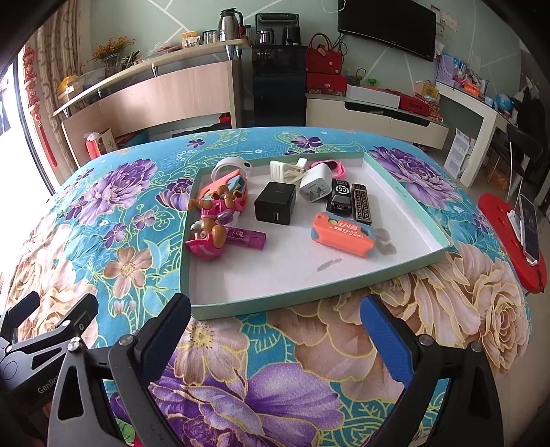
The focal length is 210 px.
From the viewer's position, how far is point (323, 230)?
22.0 centimetres

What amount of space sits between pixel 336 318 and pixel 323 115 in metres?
1.399

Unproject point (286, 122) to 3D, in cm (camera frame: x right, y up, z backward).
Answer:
(8.4, 74.8, -124.5)

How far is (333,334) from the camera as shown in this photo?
16.6 centimetres

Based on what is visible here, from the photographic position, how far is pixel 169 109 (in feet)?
4.031

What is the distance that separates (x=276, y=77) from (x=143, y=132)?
1.227m

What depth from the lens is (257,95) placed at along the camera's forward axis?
3.609ft

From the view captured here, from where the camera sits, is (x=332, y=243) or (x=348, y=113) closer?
(x=332, y=243)

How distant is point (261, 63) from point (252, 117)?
51.6 centimetres

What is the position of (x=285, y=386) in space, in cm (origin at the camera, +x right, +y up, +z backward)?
(0.9, -11.9, -13.7)

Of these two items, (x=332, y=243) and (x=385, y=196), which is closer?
(x=332, y=243)

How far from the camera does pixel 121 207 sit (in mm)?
295

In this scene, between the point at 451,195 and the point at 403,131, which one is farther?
the point at 403,131

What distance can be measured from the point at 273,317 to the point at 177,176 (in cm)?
30.4

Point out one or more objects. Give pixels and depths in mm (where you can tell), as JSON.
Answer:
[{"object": "orange knife case", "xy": [341, 234], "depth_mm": 214}, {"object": "purple stick", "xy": [248, 237], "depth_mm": 229}, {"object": "phone", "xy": [529, 226]}, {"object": "red stool", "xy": [508, 237]}, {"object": "pink toy dog", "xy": [209, 224], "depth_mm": 208}, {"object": "black charger", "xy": [275, 203], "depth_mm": 237}]

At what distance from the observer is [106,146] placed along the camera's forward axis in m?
1.045

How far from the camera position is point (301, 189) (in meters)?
0.273

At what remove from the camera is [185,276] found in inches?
7.25
